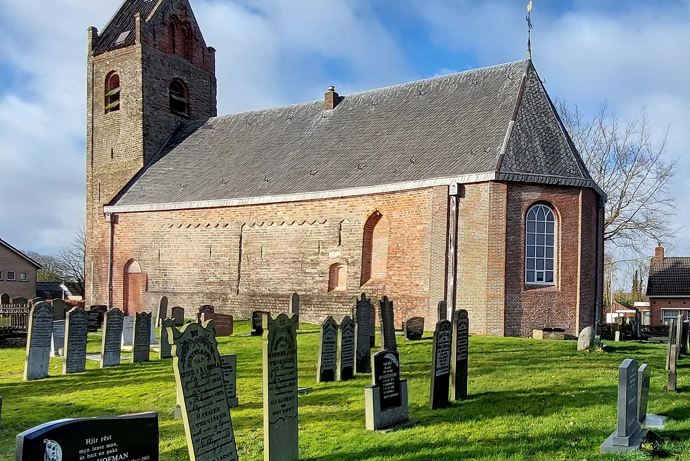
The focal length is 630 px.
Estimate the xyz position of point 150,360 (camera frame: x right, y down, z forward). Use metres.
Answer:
(-4.39, 2.93, 14.18)

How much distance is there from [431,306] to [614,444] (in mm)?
12714

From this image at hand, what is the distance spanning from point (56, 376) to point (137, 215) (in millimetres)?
15275

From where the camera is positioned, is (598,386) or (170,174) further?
(170,174)

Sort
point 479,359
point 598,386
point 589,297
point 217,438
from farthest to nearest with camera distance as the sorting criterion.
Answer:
1. point 589,297
2. point 479,359
3. point 598,386
4. point 217,438

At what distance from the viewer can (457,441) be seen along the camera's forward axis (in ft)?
22.8

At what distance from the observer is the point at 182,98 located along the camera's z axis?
30683mm

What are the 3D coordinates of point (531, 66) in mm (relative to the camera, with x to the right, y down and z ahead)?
(6384, -5658, 22079)

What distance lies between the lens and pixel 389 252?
815 inches

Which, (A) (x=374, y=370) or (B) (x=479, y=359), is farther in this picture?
(B) (x=479, y=359)

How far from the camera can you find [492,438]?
277 inches

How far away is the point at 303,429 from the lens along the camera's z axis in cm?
779

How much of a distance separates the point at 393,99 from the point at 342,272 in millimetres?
7493

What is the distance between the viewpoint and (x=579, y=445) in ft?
22.2

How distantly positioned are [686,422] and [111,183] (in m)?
26.4

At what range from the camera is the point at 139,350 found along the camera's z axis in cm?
1392

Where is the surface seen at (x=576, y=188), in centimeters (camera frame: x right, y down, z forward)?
(700, -130, 1967)

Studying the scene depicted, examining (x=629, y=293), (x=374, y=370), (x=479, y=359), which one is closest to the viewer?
(x=374, y=370)

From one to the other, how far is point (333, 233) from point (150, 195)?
372 inches

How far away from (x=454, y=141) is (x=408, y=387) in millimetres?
12408

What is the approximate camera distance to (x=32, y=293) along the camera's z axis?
46.7 metres

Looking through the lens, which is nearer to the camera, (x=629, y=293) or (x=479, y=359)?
(x=479, y=359)

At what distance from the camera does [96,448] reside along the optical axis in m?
4.50
